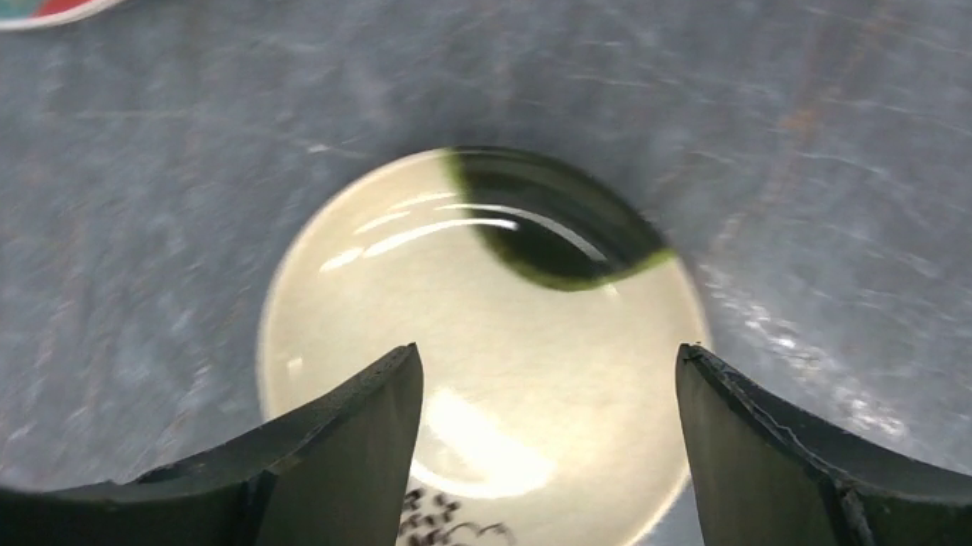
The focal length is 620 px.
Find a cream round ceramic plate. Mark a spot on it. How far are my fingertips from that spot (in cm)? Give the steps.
Where the fingertips would meet: at (548, 359), depth ~ 15.0 cm
Cream round ceramic plate: at (476, 255), depth ~ 21.3 cm
Ahead = object depth - fingertip depth = 21.3 - 15.0 = 6.3 cm
Right of the fingertips ~ -2.6 cm
Down from the fingertips ~ -2.9 cm
Distance = sqrt(ahead**2 + right**2 + down**2) = sqrt(6.3**2 + (-2.6)**2 + (-2.9)**2) = 7.4 cm
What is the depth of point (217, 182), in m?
0.22
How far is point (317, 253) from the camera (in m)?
0.21
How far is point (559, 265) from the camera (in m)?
0.21
